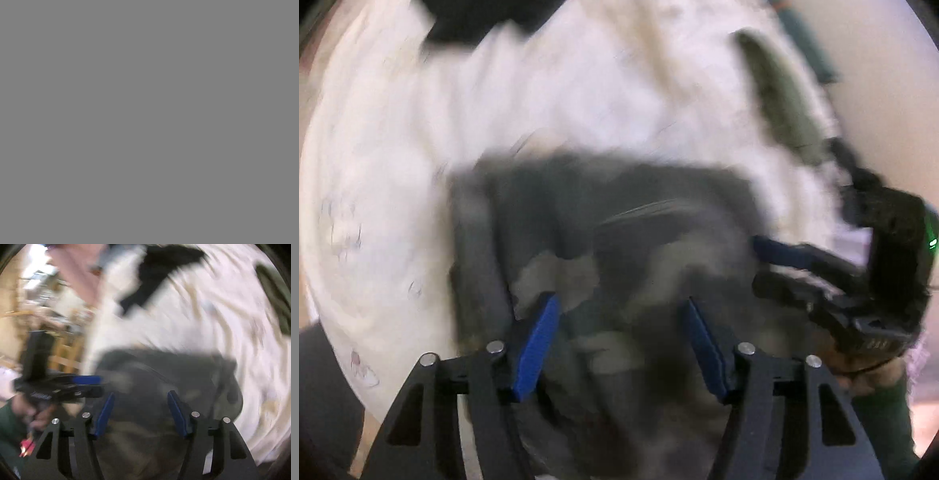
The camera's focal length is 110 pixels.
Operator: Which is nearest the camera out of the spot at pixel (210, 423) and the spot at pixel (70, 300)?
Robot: The spot at pixel (210, 423)
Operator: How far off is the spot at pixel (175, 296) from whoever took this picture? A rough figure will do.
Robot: ~10 inches
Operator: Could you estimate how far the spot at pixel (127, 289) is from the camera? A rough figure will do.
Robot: ~16 inches
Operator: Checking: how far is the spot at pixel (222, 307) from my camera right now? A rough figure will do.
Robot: ~7 inches
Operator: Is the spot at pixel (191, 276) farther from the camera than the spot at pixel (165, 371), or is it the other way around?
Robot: The spot at pixel (191, 276)
